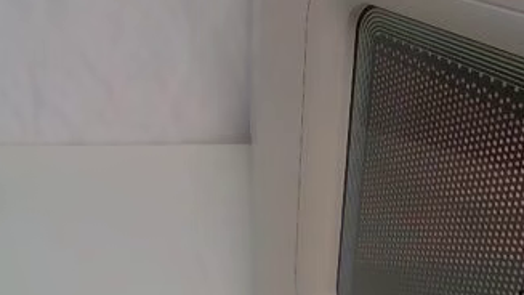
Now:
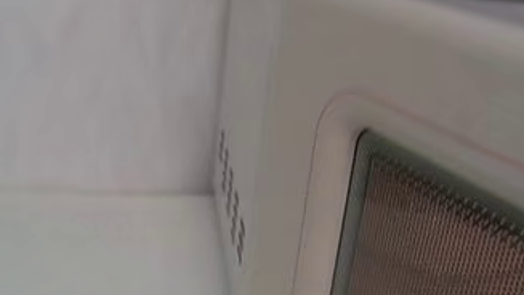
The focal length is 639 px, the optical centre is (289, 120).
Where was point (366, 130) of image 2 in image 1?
[367, 9]
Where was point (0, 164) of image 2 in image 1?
[28, 115]
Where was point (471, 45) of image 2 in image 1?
out of view
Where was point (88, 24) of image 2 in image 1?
out of view
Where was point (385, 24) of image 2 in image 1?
out of view
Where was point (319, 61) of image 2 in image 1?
out of view
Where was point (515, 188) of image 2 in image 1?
out of view
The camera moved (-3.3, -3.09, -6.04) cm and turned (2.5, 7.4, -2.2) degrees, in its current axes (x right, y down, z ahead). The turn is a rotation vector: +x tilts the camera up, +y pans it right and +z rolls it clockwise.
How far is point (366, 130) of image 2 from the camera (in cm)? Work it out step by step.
Same point in image 1: (367, 9)
Lens distortion: small
With the camera's turn undone = (367, 9) rotated by (-2.5, -7.4, 2.2) degrees = (287, 40)
Disparity in y = 40 - 130 = -90 px
Pixels from centre = 40 - 120 = -80 px
Depth = (focal length × move down - pixels from centre × move ahead) / disparity = (639 × (-3.09) - (-80) × (-6.04)) / (-90) = (-1974.51 - 483.2) / (-90) = -2457.71 / (-90) = 27.3 cm
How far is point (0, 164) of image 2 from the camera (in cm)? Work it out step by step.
Same point in image 1: (28, 115)
Lens distortion: small
With the camera's turn undone = (28, 115) rotated by (-2.5, -7.4, 2.2) degrees = (-74, 131)
Disparity in x = -74 - 0 = -74 px
Pixels from centre = -74 - 289 = -363 px
Depth = (focal length × move right - pixels from centre × move ahead) / disparity = (639 × (-3.3) - (-363) × (-6.04)) / (-74) = (-2108.7 - 2192.52) / (-74) = -4301.22 / (-74) = 58.1 cm
